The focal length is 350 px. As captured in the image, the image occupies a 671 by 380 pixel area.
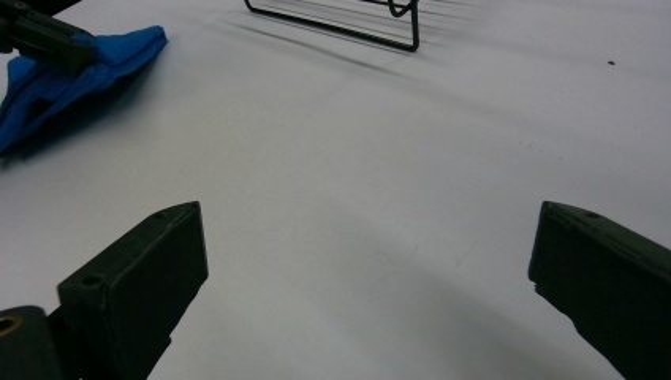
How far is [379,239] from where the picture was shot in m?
0.162

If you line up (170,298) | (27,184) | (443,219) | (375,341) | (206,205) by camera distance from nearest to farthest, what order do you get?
(170,298)
(375,341)
(443,219)
(206,205)
(27,184)

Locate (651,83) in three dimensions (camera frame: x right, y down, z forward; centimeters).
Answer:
(16.7, -5.6, 18.0)

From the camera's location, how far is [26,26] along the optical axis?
21.7 cm

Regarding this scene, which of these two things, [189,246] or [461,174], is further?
[461,174]

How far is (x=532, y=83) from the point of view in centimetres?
20.0

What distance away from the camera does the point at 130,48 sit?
30.7 centimetres

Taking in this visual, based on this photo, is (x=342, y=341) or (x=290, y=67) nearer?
(x=342, y=341)

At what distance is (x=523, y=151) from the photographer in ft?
0.568

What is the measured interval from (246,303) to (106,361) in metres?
0.100

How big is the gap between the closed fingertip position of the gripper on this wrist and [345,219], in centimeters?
6.1

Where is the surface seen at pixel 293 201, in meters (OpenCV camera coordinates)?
(-0.022, 0.007, 0.188)

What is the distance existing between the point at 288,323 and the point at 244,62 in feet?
0.737

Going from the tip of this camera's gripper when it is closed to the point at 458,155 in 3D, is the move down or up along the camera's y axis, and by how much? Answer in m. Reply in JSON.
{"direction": "up", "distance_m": 0.024}

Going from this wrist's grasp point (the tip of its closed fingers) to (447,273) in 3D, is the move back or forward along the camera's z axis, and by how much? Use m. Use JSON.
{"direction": "forward", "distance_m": 0.033}

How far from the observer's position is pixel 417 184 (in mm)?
176

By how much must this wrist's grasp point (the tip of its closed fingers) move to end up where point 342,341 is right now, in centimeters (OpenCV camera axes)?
(-0.6, 5.5, 2.6)

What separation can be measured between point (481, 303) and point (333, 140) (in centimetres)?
12.1

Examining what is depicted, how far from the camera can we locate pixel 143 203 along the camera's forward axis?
21.4 cm

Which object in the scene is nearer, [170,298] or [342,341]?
[170,298]

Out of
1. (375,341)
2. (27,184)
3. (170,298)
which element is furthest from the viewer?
(27,184)

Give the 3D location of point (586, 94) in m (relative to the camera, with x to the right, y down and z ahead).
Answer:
(0.137, -0.052, 0.185)

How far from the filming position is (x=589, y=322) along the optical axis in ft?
0.243

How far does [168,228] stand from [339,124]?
153 millimetres

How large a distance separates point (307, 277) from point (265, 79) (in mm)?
171

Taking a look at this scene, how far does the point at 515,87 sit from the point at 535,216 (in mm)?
89

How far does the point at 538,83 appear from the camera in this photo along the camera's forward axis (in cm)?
19.9
